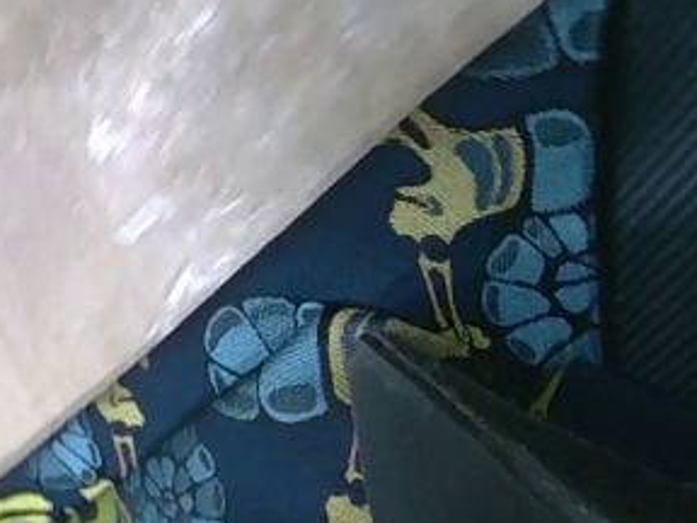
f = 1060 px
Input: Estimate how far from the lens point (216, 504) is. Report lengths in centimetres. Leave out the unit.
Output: 18.7
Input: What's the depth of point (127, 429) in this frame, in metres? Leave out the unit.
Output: 0.196
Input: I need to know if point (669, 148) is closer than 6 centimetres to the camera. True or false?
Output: false
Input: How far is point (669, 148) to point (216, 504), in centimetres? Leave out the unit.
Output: 10.0
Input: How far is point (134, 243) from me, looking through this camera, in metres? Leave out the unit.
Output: 0.178
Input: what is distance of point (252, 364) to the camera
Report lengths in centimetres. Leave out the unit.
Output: 17.1
